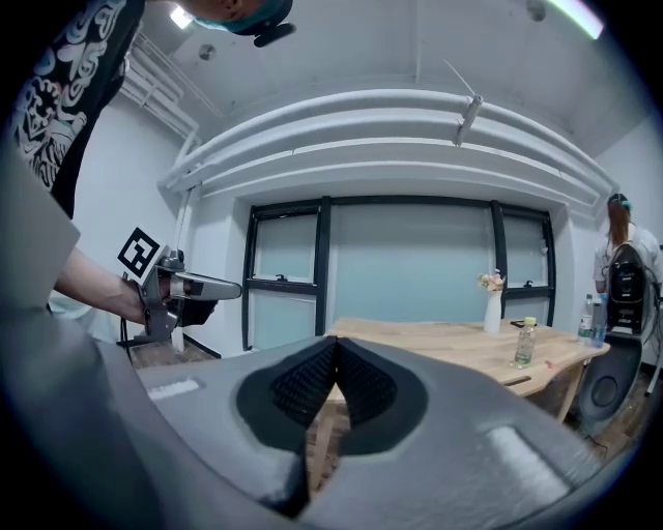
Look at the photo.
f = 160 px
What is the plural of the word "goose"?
Geese

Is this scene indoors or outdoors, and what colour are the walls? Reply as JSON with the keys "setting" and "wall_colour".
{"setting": "indoors", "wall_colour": "white"}

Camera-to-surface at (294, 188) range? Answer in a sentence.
From where the picture was taken, the surface at (294, 188) is about 1.36 m away.

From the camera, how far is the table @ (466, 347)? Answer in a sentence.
The z-distance from the camera to the table @ (466, 347) is 0.52 m.

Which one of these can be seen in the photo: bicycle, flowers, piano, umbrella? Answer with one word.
Flowers

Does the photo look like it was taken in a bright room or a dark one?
A bright room

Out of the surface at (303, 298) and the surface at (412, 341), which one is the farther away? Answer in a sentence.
Comparing the surface at (412, 341) and the surface at (303, 298), the more distant object is the surface at (303, 298).

